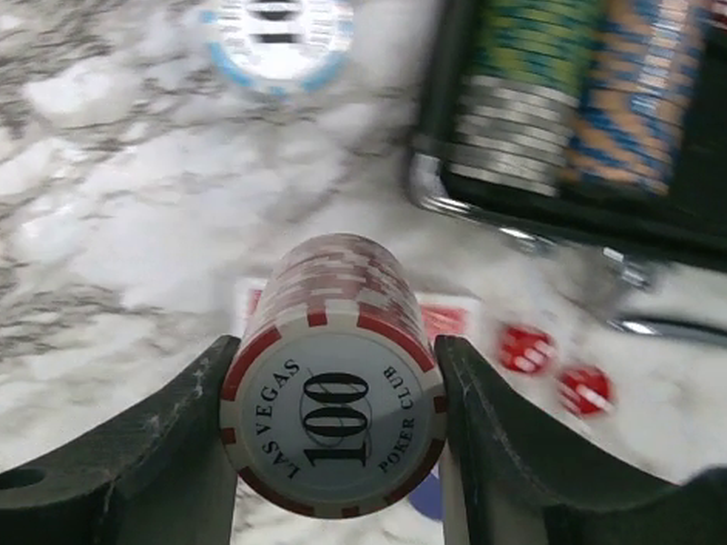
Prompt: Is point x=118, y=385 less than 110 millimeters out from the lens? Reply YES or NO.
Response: NO.

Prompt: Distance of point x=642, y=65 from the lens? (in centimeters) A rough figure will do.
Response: 23 centimeters or so.

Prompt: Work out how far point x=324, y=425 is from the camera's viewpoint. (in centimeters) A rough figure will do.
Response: Roughly 12 centimeters.

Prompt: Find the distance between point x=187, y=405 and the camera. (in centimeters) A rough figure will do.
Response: Point x=187, y=405 sits about 10 centimeters away.

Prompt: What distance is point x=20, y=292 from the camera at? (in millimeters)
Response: The camera is 246 millimeters from point x=20, y=292.

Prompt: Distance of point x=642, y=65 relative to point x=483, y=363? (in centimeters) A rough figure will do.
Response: It comes to 16 centimeters.

